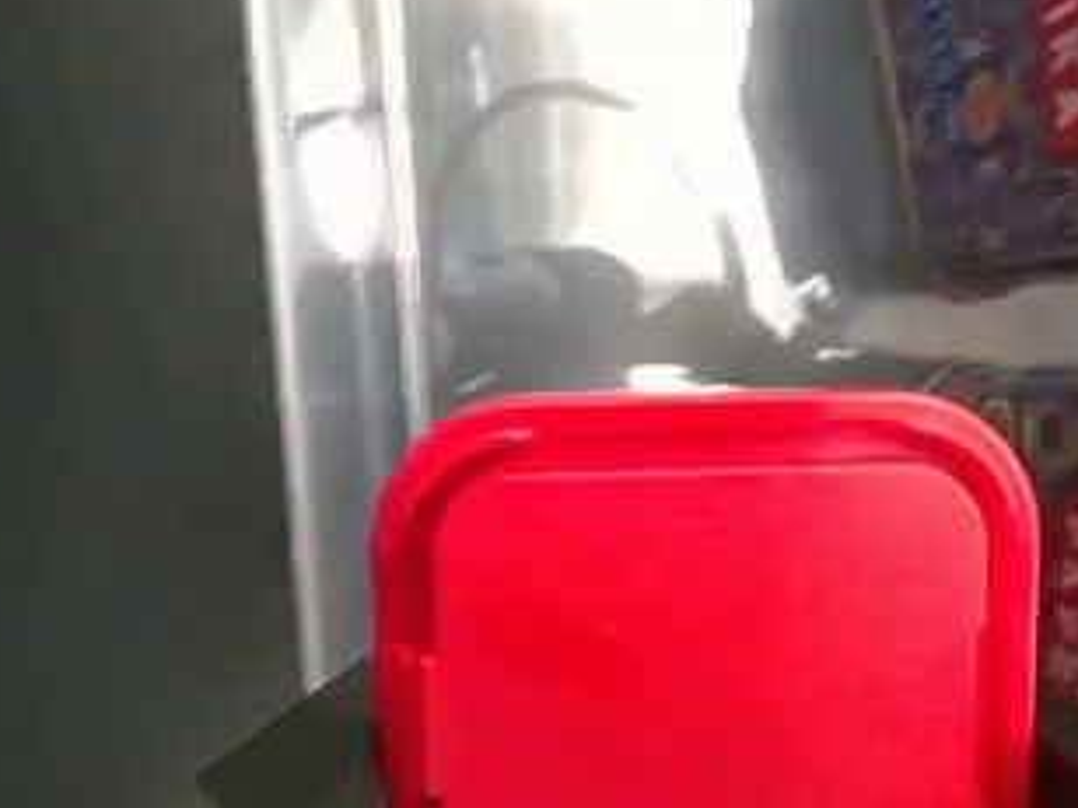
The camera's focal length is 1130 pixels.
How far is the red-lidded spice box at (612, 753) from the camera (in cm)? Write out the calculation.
True span ≈ 4.6 cm
Opposite edges: (383, 753), (1030, 753)
Span in the image = 1030 - 383 = 647 px
Depth = focal length × true span / span in the image = 1130 × 4.6 / 647 = 8.0 cm
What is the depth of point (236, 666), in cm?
16.4
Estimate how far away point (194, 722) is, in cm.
16.4
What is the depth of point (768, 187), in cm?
16.3
